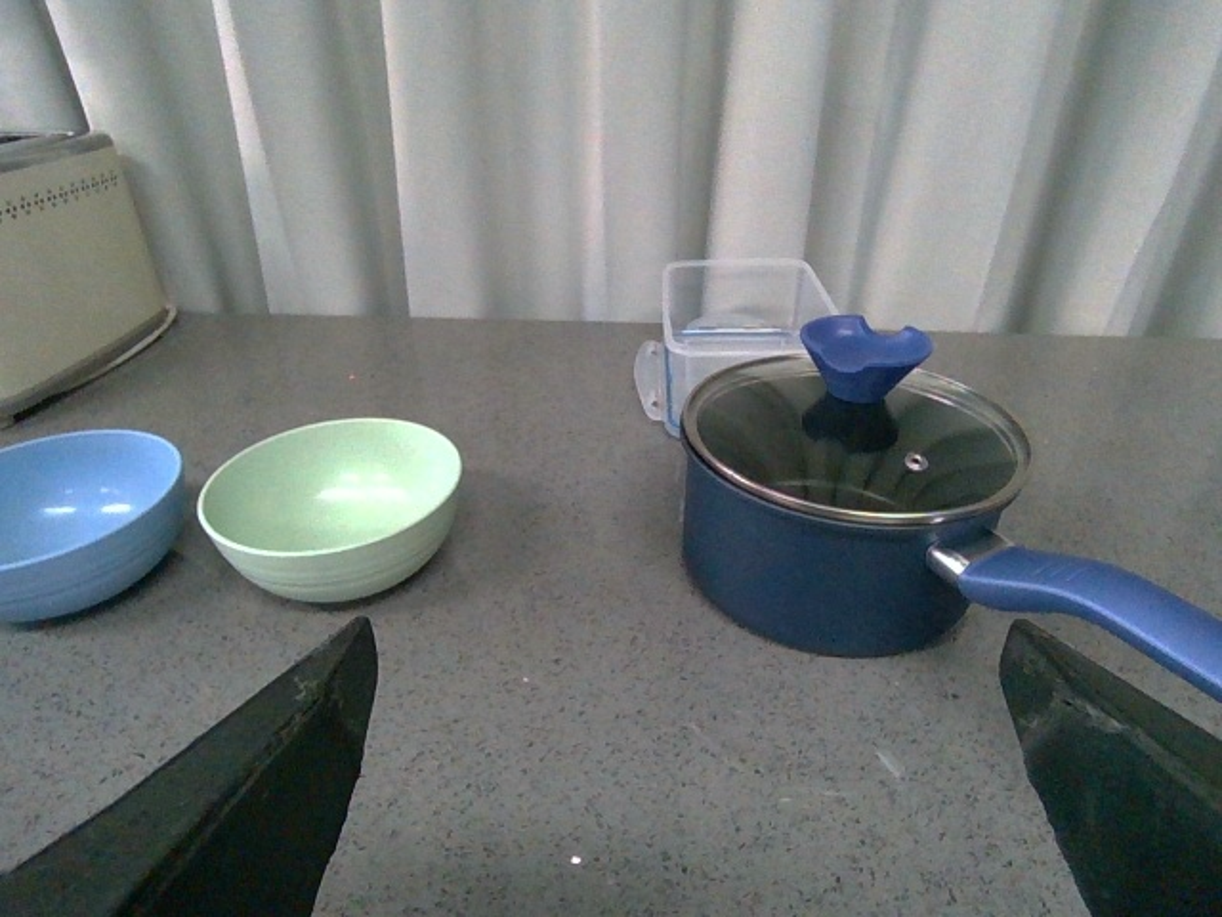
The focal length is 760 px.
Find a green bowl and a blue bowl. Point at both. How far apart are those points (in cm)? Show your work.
Green bowl: pixel (329, 511), depth: about 45.7 cm
Blue bowl: pixel (90, 501), depth: about 44.9 cm
Offset across the image: about 14.1 cm
Depth offset = 45.7 - 44.9 = 0.8 cm
Straight-line distance = sqrt(offset across the image^2 + depth offset^2) = sqrt(14.1^2 + 0.8^2) = 14.1 cm
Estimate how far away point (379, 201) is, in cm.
75.8
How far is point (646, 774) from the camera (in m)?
0.315
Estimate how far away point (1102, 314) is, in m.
0.748
